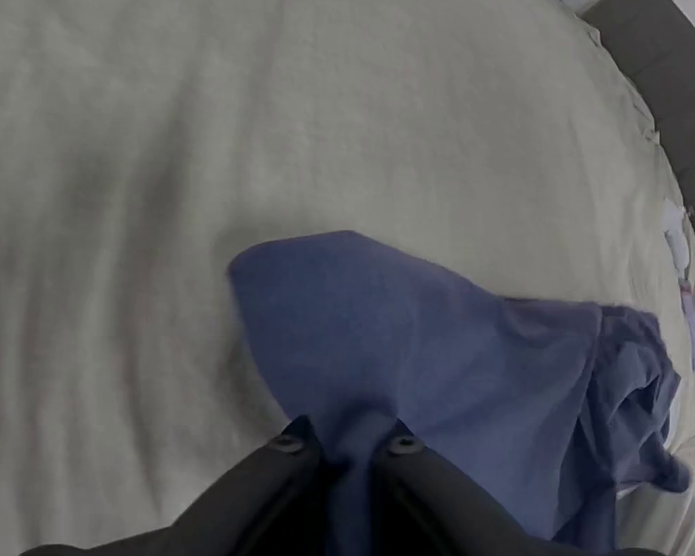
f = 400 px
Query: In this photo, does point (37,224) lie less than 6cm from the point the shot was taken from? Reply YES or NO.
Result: NO
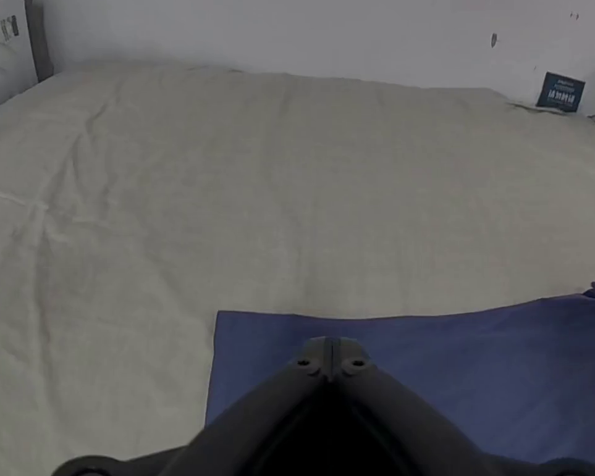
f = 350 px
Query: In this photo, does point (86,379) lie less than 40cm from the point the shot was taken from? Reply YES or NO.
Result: YES
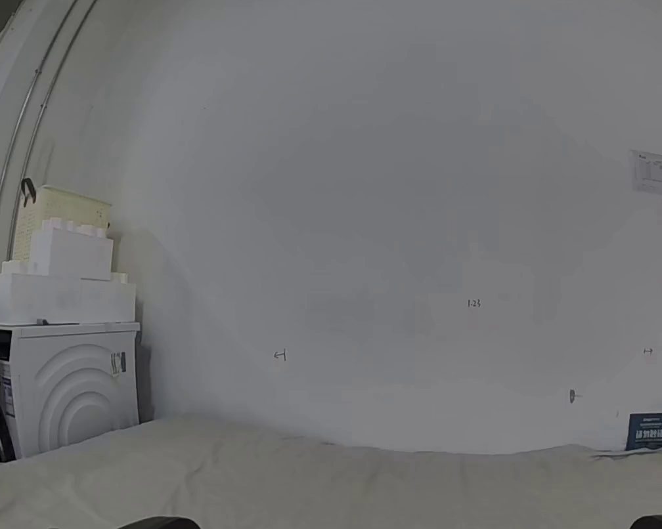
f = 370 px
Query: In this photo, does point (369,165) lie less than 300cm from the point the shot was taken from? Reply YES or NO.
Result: YES
